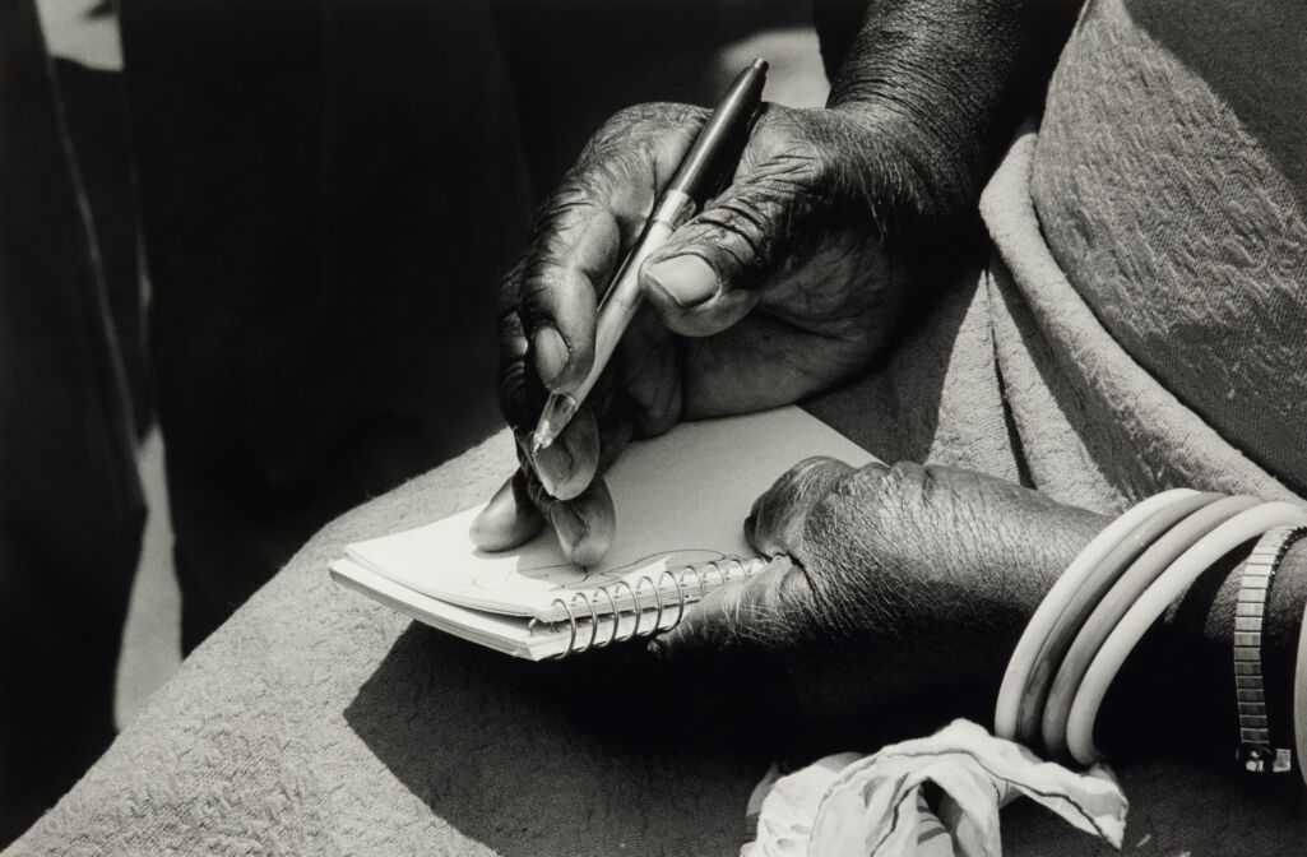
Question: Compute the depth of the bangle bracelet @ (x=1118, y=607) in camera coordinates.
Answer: 19.0 in.

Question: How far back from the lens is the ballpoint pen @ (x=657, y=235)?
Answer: 23.3 in.

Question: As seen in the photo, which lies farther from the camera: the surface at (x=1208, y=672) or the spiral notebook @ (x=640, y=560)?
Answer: The spiral notebook @ (x=640, y=560).

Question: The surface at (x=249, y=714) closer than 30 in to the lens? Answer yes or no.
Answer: Yes.

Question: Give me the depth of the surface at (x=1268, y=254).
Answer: 20.3 in.

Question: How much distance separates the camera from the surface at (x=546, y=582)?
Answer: 22.1 in.

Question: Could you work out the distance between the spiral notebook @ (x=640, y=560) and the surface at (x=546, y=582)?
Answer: 1.2 in.

